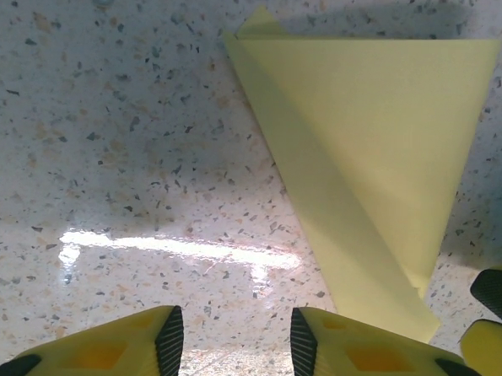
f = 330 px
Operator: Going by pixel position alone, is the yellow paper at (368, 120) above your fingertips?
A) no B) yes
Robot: B)
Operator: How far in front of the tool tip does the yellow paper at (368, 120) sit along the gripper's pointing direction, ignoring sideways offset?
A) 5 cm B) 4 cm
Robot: A)
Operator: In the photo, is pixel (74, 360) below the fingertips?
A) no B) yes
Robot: B)
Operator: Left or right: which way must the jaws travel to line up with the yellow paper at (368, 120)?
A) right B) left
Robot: A)
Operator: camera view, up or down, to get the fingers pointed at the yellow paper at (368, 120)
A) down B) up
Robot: B)
